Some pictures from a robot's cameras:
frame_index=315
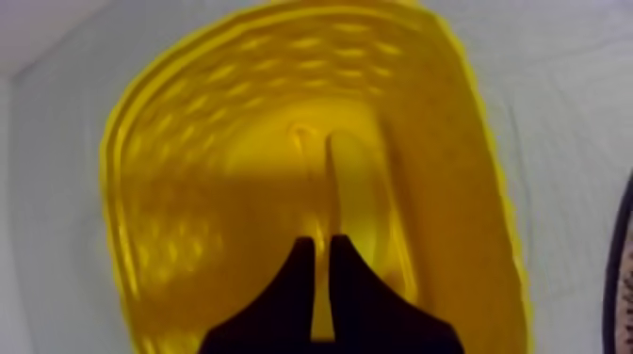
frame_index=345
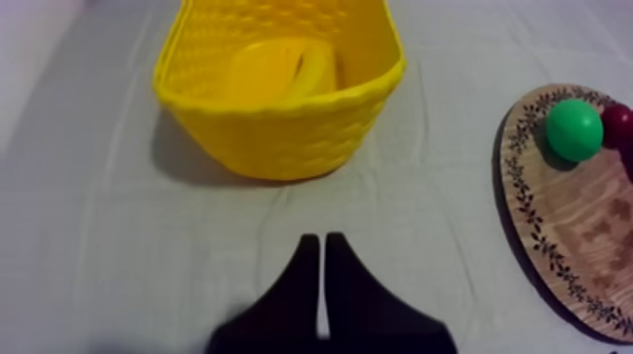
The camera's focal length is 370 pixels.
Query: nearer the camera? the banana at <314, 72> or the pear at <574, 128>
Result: The pear.
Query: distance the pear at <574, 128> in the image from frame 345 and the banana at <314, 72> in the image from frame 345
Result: 288 millimetres.
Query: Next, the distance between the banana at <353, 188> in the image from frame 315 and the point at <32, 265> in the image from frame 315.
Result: 384 millimetres.
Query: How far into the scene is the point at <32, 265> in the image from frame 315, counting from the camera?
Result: 327 millimetres.
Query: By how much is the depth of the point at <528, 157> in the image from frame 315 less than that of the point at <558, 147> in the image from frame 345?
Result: 86 millimetres.
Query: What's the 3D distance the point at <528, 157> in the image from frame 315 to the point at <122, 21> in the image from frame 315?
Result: 398 millimetres.
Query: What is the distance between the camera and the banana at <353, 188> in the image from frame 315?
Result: 247 millimetres.
